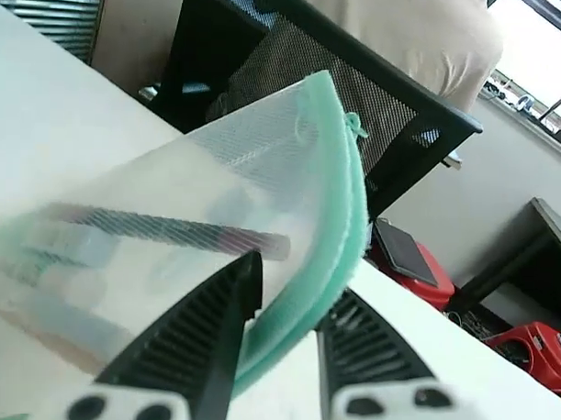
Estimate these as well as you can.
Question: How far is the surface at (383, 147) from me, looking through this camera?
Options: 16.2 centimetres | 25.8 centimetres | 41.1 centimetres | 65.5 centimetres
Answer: 65.5 centimetres

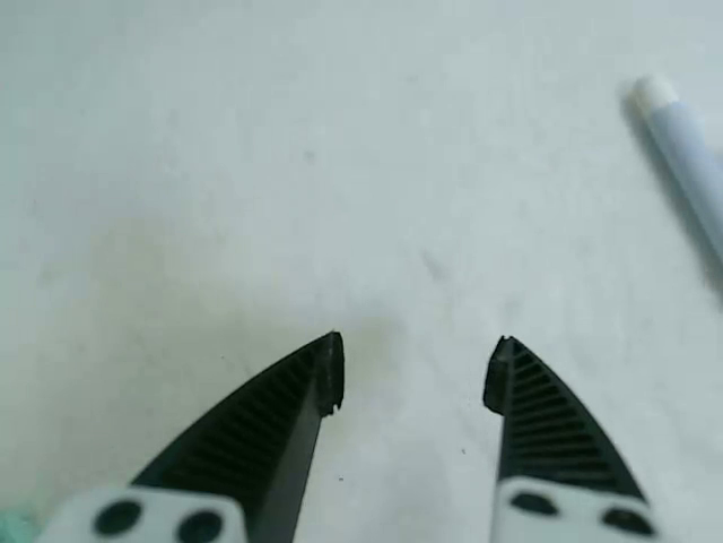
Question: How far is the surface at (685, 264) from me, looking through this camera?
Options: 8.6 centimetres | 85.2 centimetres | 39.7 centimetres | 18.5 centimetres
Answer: 18.5 centimetres

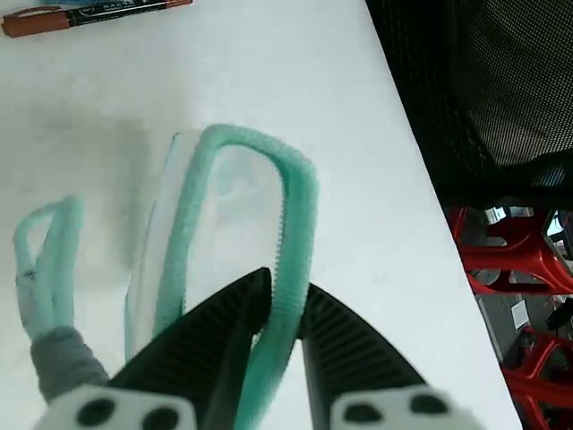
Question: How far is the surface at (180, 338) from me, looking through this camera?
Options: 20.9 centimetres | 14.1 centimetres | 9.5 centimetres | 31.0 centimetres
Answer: 9.5 centimetres

